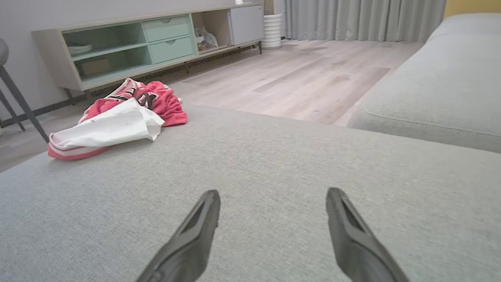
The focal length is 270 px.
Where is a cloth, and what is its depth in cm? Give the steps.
Position in the image: (126, 117)
Edges: (52, 157), (173, 91)
Size in the image = sqrt((173 - 52)**2 + (157 - 91)**2) = 138 px
Physical size ~ 20.4 cm
Distance from the camera = focal length * physical size / size in the image = 270 * 20.4 / 138 = 39.9 cm
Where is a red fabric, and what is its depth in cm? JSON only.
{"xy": [154, 96], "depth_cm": 44.1}
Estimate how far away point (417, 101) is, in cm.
52.6
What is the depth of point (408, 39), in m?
3.090
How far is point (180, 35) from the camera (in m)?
2.115
